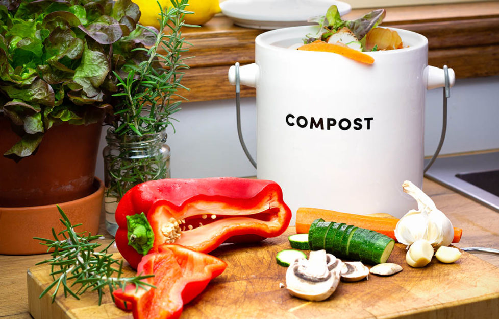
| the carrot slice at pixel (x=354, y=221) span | 152 millimeters |
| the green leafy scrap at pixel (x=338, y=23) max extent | 82 millimeters |
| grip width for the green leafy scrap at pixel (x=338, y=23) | 46 millimeters |
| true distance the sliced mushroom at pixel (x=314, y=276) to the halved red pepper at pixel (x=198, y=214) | 133 millimeters |
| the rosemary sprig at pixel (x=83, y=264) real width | 66 millimeters |
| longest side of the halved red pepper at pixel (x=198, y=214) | 149 millimeters |
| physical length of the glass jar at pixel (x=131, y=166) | 103 millimeters |
